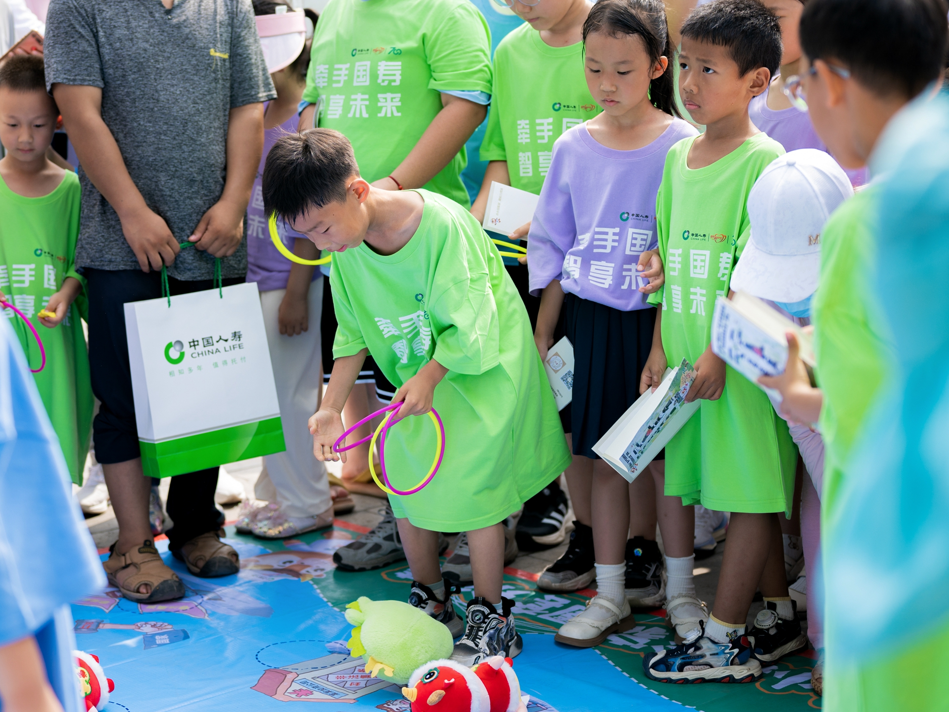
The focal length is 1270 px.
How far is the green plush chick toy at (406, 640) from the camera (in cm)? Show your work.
Opposite edges: (347, 643), (454, 643)
Actual size ≈ 25.8 cm
Size in the image = 454 − 347 = 107 px
Distance = focal length × actual size / size in the image = 1270 × 25.8 / 107 = 306.2 cm
